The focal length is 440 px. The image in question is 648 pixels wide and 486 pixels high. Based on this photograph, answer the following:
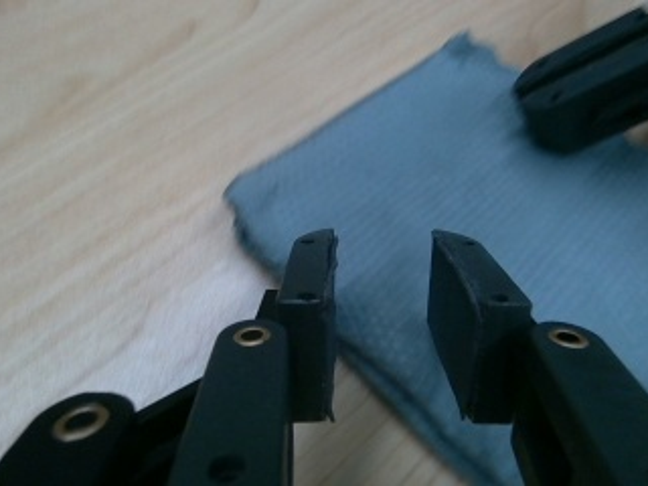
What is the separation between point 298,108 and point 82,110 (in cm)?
7.4

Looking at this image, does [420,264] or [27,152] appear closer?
[420,264]

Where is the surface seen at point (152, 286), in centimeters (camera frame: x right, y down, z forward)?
(-4.6, 1.2, 11.9)

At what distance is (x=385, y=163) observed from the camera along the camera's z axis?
13.9cm

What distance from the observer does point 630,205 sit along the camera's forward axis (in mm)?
136

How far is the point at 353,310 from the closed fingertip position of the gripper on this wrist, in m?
0.018

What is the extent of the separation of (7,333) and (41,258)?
0.070 ft

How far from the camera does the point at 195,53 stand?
169 mm

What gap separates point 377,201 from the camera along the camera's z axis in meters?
0.120

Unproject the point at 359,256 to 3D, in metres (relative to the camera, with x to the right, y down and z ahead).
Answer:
(0.009, 0.003, 0.107)

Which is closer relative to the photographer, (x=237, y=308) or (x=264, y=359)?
(x=264, y=359)

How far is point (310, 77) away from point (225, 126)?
39mm

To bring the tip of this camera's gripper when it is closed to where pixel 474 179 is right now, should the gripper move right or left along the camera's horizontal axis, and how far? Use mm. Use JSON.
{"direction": "right", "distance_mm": 34}

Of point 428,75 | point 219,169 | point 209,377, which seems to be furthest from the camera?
point 428,75

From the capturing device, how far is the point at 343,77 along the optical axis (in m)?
0.165

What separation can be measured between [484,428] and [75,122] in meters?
0.153

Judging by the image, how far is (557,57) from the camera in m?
0.135

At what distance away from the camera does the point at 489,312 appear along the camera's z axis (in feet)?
0.225

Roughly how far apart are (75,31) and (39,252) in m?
0.101

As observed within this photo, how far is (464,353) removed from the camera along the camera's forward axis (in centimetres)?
7.4

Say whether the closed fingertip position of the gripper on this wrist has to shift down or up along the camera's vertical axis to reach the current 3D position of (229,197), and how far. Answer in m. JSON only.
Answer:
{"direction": "up", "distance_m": 0.021}

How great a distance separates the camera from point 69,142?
0.473 ft

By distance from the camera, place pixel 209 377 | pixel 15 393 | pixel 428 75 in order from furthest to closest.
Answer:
pixel 428 75
pixel 15 393
pixel 209 377

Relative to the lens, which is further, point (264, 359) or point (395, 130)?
point (395, 130)

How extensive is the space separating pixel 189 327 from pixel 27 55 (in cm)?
12.9

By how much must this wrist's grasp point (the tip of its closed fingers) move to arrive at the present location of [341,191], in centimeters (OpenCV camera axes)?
(-0.9, -2.2, 0.9)

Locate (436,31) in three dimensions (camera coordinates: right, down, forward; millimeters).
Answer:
(47, -89, 183)
